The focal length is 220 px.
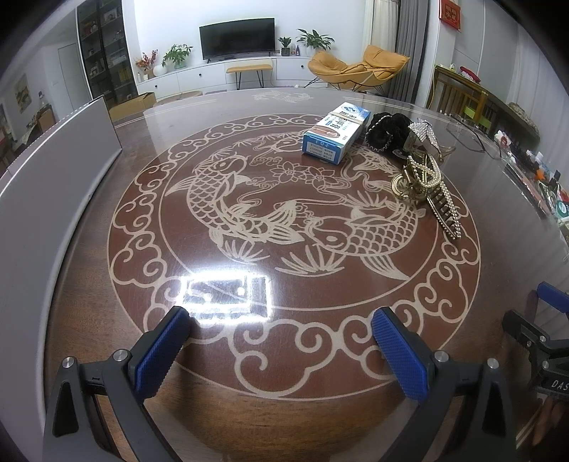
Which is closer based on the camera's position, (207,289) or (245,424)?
(245,424)

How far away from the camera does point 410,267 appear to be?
13.4cm

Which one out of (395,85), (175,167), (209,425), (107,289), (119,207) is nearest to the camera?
(209,425)

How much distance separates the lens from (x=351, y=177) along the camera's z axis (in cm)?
19.1

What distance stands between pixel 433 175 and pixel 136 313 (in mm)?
259

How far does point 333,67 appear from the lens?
1488mm

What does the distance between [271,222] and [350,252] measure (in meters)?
0.059

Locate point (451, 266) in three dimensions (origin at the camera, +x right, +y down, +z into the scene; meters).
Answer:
(0.135, 0.016, 0.133)

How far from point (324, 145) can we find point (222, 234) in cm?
12.7

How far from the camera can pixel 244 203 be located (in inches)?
6.68

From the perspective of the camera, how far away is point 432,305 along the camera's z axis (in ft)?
0.381

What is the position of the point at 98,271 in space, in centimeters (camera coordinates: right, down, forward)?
(-14.6, 2.0, 13.3)

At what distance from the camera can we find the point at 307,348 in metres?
0.107

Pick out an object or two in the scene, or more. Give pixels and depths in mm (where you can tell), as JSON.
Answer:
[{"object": "rhinestone bow clip", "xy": [423, 132], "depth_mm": 163}, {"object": "glossy dark wooden counter", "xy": [89, 249]}, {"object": "large round carp medallion", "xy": [292, 227], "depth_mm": 155}, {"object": "bright lamp glare", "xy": [224, 293], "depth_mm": 126}, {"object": "black fuzzy scrunchie", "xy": [386, 132], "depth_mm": 200}]

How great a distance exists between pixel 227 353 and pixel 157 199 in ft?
0.496

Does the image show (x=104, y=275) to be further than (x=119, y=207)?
No

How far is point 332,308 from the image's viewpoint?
0.120m

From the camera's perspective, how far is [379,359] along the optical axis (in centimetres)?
10.0
